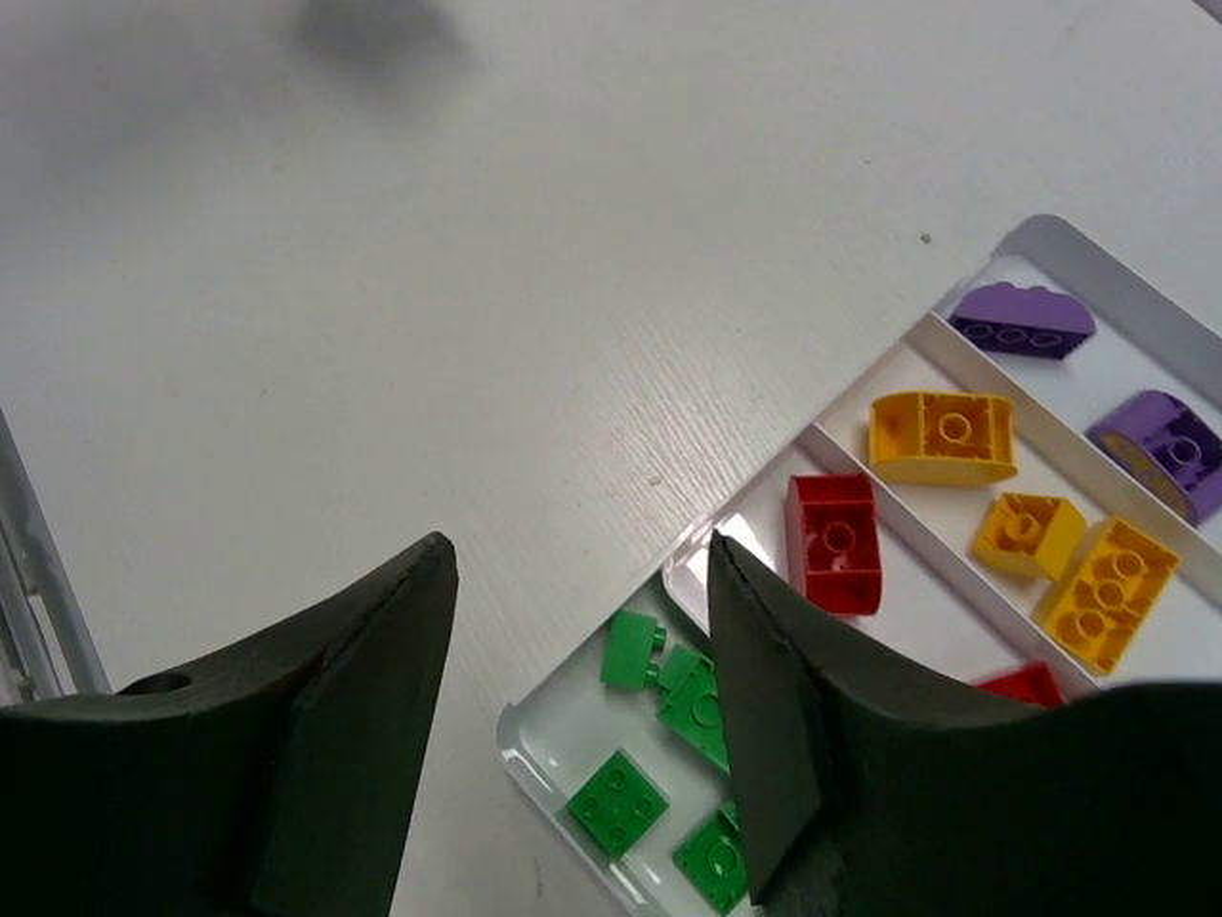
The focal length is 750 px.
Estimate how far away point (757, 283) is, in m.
0.400
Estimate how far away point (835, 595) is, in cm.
31.9
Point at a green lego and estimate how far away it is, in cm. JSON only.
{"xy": [617, 807], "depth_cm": 31.7}
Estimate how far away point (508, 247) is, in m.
0.418
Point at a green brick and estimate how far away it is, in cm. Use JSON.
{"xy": [634, 639], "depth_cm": 32.4}
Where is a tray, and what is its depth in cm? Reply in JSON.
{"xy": [951, 612], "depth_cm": 34.3}
